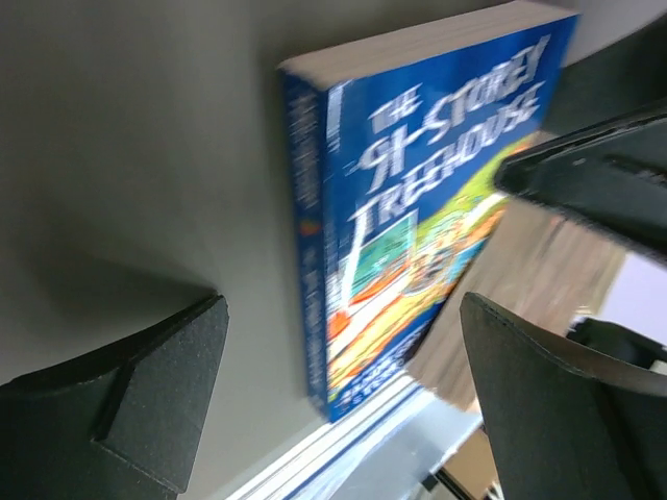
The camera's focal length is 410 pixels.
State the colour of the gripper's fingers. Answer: The gripper's fingers are black.
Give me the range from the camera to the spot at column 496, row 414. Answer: about 11.3 centimeters
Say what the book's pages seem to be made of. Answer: Paper.
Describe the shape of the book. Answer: The book is a rectangular block.
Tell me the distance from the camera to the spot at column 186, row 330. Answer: about 11.3 centimeters
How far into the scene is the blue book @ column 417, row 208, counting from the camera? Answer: about 16.3 centimeters
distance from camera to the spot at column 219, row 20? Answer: about 9.7 centimeters
